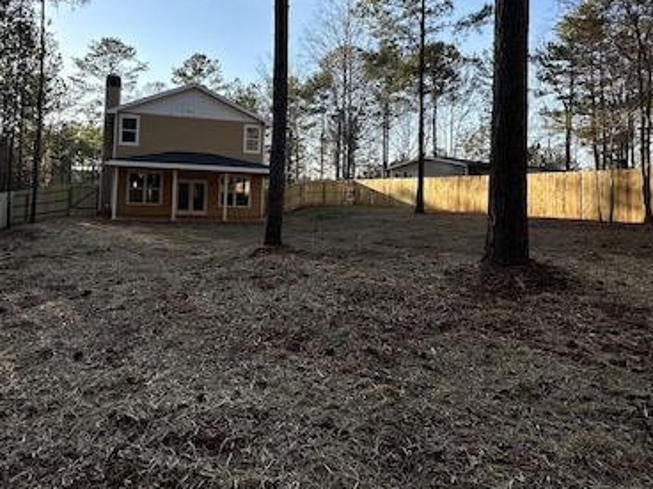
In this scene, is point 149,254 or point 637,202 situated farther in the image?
point 637,202

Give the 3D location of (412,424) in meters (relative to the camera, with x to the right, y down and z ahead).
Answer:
(0.40, 0.87, 2.69)

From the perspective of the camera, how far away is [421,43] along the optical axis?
16929 mm

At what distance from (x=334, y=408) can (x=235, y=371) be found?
79 centimetres

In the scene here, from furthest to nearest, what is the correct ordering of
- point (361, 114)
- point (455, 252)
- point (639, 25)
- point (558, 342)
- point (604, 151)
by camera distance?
point (361, 114) → point (604, 151) → point (639, 25) → point (455, 252) → point (558, 342)

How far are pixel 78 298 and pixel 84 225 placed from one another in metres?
9.79

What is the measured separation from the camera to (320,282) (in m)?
5.40

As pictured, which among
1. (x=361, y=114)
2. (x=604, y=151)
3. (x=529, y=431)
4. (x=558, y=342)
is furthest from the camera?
(x=361, y=114)

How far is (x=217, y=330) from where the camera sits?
4.03m

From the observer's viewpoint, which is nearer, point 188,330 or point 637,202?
point 188,330

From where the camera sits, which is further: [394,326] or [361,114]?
[361,114]

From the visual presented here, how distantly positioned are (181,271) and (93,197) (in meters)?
15.8

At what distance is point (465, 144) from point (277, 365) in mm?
37147

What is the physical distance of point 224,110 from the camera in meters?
19.6

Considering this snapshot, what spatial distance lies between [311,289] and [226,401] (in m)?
2.35

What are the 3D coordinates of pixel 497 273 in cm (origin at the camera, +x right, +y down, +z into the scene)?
(163, 24, 522)

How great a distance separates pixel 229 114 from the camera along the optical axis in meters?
19.7

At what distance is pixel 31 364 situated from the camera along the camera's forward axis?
3.37m

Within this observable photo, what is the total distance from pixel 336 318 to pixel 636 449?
2.18 meters

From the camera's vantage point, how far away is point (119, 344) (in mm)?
3735

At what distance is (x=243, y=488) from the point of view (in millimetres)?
2164

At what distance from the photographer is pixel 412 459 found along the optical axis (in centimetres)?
242

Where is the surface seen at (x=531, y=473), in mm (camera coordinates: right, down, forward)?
(812, 922, 2331)
